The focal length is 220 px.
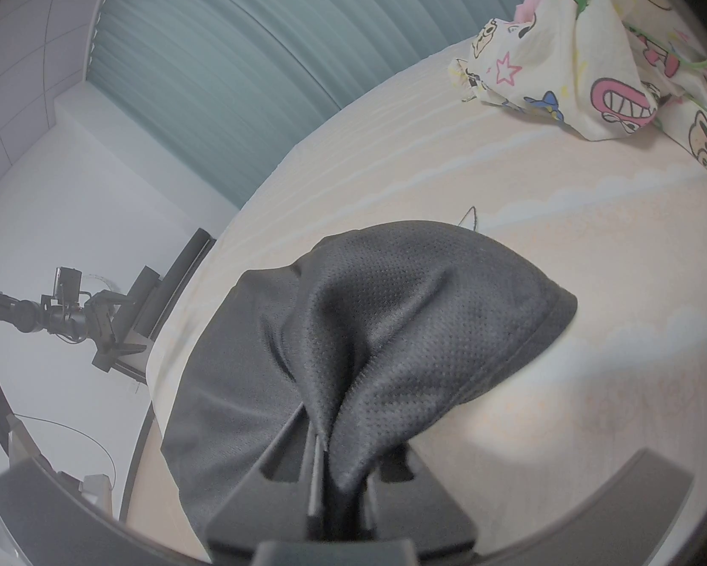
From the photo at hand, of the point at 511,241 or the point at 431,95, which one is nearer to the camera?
the point at 511,241

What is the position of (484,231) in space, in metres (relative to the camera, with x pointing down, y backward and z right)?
(-0.027, -0.106, 0.069)

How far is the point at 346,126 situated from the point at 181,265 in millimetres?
2071

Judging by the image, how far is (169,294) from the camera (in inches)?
64.55

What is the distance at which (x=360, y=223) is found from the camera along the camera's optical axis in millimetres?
186

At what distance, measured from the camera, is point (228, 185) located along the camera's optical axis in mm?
1974

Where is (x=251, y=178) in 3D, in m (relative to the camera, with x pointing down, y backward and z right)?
(-1.016, -1.871, -0.971)

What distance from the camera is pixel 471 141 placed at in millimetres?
156

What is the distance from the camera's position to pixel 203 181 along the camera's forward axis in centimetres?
193.9

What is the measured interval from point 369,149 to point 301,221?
0.14 meters

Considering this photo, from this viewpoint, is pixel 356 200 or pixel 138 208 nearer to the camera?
pixel 356 200

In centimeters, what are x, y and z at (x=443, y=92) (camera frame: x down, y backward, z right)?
(-29.2, -26.6, 14.6)

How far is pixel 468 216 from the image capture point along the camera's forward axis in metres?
0.12

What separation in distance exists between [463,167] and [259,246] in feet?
1.03

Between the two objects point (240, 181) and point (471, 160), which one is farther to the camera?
point (240, 181)

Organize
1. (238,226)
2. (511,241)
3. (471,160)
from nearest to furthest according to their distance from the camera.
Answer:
(511,241) → (471,160) → (238,226)

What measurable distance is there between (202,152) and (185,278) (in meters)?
1.25

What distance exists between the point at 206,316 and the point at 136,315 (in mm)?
2037

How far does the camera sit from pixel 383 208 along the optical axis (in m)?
0.18

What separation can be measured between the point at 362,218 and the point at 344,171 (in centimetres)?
14.7

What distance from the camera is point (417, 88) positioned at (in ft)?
1.21

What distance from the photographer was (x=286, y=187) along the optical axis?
19.46 inches

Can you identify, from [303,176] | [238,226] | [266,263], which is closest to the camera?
[266,263]
